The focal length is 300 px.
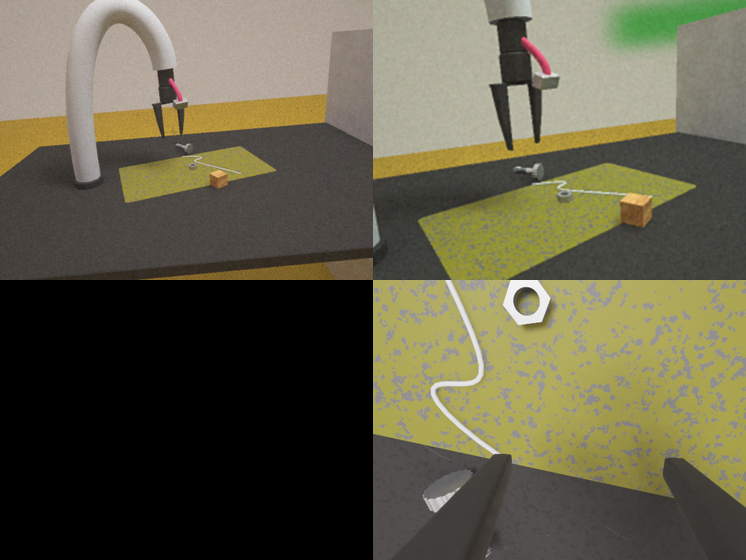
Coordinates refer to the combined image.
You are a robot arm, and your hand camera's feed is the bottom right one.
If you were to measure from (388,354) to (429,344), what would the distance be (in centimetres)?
3.1

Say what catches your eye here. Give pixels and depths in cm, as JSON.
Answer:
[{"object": "nut", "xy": [513, 296], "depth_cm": 18.5}]

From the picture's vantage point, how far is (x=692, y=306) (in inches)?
7.69

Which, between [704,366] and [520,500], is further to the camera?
[520,500]

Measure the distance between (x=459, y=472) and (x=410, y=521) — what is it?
0.072 meters

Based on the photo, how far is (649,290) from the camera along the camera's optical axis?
0.634ft

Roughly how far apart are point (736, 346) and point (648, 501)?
0.135 m

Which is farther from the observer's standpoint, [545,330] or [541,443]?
[541,443]

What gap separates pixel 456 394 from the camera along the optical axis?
221 mm

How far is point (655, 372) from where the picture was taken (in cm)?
21.1

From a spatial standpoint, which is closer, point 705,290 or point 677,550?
point 705,290

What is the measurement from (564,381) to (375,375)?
5.33 inches

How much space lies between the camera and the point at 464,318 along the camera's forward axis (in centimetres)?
19.9

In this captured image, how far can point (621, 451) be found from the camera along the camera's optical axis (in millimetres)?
232

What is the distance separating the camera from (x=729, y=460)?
23.2 centimetres

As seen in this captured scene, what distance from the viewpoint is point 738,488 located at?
240 millimetres

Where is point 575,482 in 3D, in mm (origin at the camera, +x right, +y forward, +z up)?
(13, 245, -52)

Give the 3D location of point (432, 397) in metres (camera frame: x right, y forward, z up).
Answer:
(-0.094, 0.222, 0.016)
